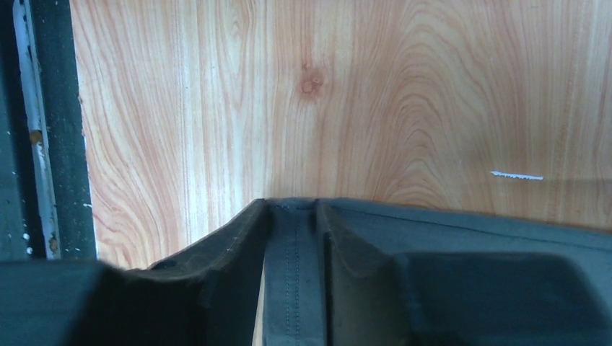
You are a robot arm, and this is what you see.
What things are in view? Dark cloth, wood-grain surface, gripper fingers, small white strip, worn metal strip
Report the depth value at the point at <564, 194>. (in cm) 14.3
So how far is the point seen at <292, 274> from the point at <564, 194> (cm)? 13.6
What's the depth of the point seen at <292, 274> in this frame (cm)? 16.0
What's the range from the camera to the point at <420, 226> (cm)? 15.0
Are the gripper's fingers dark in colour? Yes, they are dark.
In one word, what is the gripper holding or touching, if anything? Cloth
